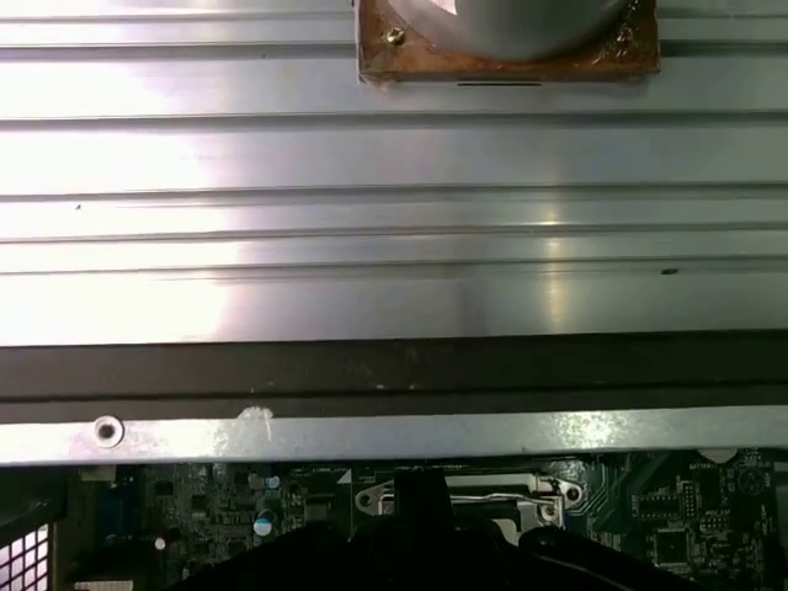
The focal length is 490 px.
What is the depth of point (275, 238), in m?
0.250
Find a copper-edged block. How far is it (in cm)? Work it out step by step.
Location: (505, 56)
Endpoints: (356, 42), (658, 42)
Size in the image = 658 - 356 = 302 px
Actual size ~ 15.7 cm
Depth = focal length * actual size / size in the image = 490 * 15.7 / 302 = 25.5 cm
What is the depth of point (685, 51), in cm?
26.1
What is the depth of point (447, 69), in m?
0.248
